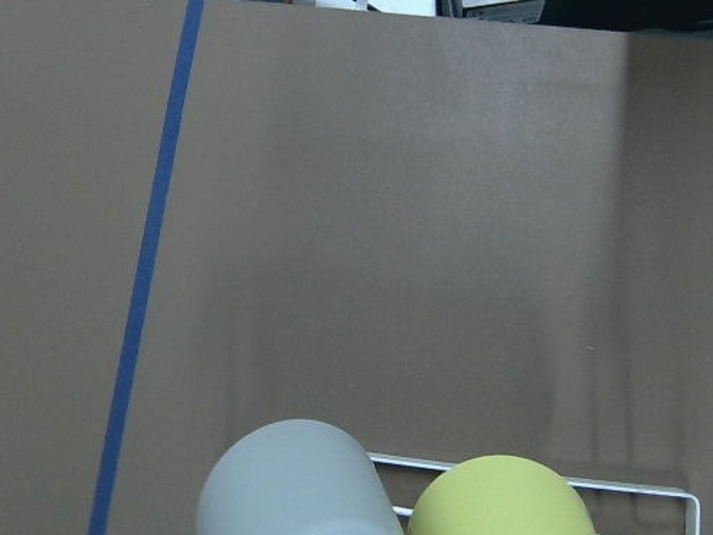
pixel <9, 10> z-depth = 40.8 cm.
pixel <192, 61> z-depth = 39.1 cm.
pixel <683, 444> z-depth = 33.7 cm.
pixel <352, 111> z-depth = 37.7 cm.
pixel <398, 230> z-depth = 36.7 cm.
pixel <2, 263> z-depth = 39.2 cm.
